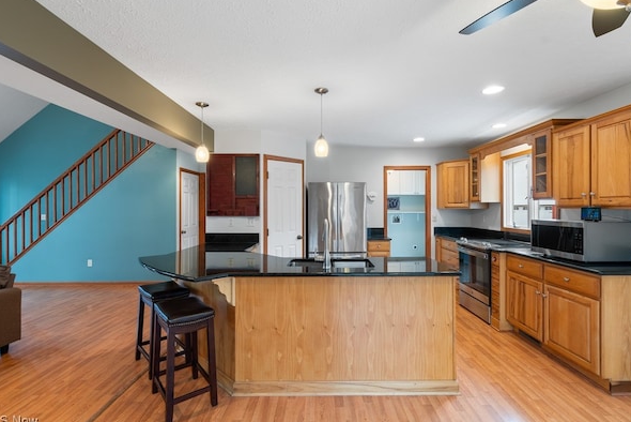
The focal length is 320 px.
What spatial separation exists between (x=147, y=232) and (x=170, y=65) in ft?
12.2

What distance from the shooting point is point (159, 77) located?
2712 millimetres

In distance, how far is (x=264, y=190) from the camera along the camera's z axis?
178 inches

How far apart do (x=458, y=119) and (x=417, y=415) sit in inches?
127

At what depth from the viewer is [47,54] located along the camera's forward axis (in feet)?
5.90

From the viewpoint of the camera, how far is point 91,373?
8.80ft

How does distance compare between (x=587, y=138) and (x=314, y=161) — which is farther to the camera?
(x=314, y=161)

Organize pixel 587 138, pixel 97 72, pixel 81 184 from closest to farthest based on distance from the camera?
pixel 97 72
pixel 587 138
pixel 81 184

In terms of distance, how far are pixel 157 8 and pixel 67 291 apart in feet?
16.8

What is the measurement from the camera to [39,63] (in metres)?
1.75

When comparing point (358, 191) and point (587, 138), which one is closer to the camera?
point (587, 138)

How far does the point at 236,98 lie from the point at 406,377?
9.42 ft

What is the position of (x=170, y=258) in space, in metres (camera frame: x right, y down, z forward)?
(-1.30, 0.43, 2.94)

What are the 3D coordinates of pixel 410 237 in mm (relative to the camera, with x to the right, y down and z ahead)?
(1714, 471, 5805)

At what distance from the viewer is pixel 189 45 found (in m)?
2.16

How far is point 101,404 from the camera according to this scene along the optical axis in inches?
89.0

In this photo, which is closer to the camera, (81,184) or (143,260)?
(143,260)

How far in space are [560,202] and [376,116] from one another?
208 centimetres

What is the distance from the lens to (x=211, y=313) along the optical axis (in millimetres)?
2186

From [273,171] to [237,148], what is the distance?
59 cm

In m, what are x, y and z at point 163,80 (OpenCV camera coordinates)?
(-1.31, -1.12, 2.78)

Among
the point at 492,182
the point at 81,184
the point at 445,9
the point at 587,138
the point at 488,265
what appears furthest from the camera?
the point at 81,184

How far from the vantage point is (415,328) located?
2.35m
